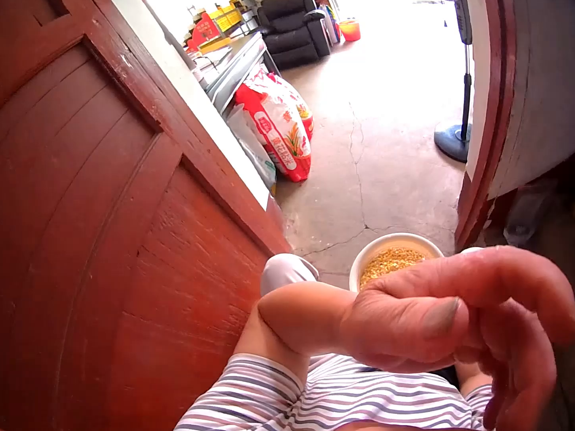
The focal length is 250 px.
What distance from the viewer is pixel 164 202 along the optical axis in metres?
0.435

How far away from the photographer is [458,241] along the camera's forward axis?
83.1cm

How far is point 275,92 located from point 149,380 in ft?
4.076

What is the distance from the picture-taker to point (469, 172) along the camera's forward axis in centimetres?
70.3

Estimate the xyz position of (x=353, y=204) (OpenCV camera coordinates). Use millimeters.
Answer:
(330, -55, 1191)

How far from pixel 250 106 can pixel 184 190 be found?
2.277 ft

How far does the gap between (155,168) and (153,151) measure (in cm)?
3.6

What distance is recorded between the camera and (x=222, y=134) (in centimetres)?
81.6

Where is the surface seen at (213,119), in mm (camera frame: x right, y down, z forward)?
(-253, -338, 777)

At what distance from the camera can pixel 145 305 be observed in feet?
1.150

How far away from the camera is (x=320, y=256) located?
115.0 cm

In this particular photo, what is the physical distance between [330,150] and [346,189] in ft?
1.019

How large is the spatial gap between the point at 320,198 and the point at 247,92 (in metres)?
0.654

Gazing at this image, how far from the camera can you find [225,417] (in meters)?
0.159

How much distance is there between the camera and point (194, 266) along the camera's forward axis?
1.624ft

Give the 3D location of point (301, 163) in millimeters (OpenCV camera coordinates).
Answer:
(75, -283, 1312)

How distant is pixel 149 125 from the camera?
400 mm
